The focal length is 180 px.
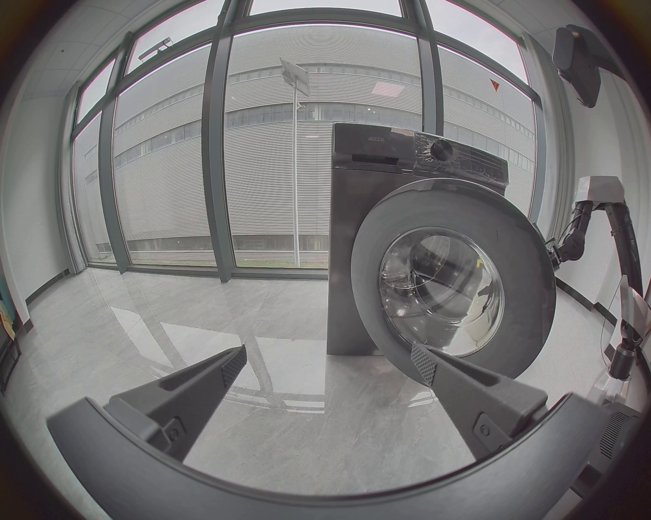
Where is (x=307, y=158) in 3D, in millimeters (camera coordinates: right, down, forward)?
(-117, -665, 1062)

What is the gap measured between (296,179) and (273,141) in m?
0.311

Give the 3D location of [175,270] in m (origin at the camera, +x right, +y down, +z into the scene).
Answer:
(-1.373, 0.097, 1.319)

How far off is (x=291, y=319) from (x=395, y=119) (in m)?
1.426

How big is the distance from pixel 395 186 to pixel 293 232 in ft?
3.079

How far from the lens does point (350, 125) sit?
372 mm

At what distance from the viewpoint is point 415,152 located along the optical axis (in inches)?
14.95

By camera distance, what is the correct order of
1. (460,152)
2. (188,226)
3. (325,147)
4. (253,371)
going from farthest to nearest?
(188,226) → (325,147) → (253,371) → (460,152)

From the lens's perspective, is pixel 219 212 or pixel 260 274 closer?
pixel 219 212

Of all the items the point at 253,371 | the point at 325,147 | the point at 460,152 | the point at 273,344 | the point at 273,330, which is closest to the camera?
the point at 460,152

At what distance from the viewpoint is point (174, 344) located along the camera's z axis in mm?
666

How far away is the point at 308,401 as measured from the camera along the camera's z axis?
1.704 feet

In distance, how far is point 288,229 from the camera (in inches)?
49.49

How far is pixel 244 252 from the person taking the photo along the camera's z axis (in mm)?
1332

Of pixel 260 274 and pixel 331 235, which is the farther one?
pixel 260 274

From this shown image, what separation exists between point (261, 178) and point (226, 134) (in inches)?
16.97

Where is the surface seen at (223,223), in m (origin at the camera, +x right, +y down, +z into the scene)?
(-0.741, -0.265, 1.167)

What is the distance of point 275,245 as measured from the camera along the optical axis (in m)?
1.308

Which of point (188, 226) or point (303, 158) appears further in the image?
point (188, 226)

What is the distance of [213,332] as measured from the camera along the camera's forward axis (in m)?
0.784

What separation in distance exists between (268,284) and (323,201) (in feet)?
2.347

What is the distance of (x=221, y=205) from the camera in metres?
1.125

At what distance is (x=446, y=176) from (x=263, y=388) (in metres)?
0.928
